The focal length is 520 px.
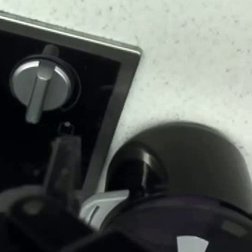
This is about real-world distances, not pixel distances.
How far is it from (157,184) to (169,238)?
0.111 feet

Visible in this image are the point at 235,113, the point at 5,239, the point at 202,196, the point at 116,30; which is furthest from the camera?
the point at 235,113

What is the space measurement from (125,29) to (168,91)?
0.058 metres

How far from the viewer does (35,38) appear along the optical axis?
34.3 centimetres

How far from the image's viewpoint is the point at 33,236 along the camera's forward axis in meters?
0.106

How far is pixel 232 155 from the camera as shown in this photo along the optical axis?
36.9 centimetres

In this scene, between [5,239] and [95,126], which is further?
[95,126]

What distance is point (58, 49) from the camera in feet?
1.141

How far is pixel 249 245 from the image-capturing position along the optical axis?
1.075ft

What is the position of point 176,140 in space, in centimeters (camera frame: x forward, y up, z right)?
(37.0, -1.0, 3.6)

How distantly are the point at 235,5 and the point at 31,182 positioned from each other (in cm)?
21.8

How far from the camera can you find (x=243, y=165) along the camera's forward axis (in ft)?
1.233

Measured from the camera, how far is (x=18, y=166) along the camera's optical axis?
0.419m

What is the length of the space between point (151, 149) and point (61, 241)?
26.5 cm

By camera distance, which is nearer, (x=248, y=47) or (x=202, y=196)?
(x=202, y=196)

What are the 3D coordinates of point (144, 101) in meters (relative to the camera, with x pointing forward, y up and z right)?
(0.377, 0.018, 0.013)

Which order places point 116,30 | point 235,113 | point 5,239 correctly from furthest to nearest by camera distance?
point 235,113 → point 116,30 → point 5,239

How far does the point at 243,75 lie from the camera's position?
1.181 feet

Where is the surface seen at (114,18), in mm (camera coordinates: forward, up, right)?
(339, 71, -8)

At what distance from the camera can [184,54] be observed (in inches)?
13.87

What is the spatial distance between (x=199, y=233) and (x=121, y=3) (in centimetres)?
15.3

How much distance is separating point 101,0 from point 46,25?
1.62 inches
